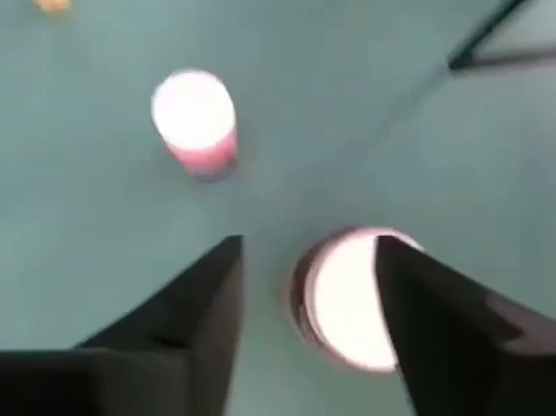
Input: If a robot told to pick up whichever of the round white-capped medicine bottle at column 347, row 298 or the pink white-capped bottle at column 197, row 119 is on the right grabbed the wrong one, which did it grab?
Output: The pink white-capped bottle.
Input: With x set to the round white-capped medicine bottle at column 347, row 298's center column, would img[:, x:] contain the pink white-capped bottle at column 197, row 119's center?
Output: No.
